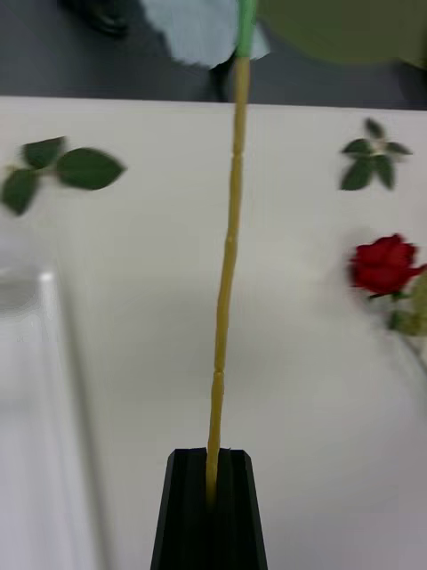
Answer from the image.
I'd like the distance from the camera to the surface at x=350, y=38. A rough figure will do.
About 188 cm
In this image, which is closer: the surface at x=379, y=74 or the surface at x=35, y=303?
The surface at x=35, y=303
Estimate how far the surface at x=147, y=141 lies from the surface at x=145, y=108 in the physical scene. A rough figure will do.
About 5 cm
How far does the camera sit from the surface at x=145, y=108? A rough figure will do.
About 43 cm
Determine whether the surface at x=56, y=57 is located at a distance greater than 100 cm from the camera.
Yes
What distance separates the surface at x=388, y=430 from the surface at x=350, y=38? A rough figure will do.
About 218 cm
